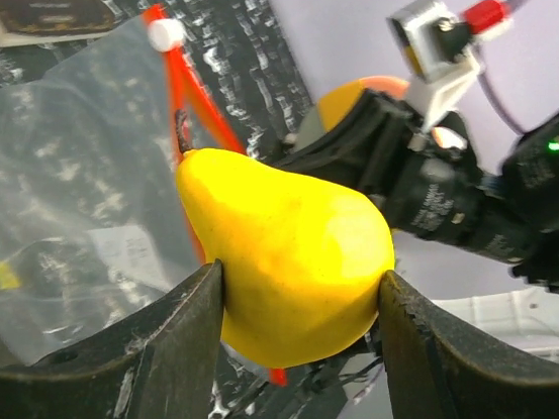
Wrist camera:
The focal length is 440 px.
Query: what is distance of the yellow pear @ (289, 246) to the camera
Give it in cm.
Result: roughly 13.0 cm
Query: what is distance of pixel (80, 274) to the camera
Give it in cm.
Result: roughly 42.6 cm
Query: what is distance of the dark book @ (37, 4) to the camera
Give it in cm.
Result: roughly 45.6 cm
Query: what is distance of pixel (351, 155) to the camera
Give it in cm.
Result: roughly 25.6 cm
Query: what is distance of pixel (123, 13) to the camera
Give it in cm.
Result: roughly 55.5 cm
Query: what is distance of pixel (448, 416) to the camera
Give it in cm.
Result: roughly 6.8 cm
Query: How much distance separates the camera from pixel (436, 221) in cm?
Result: roughly 26.9 cm
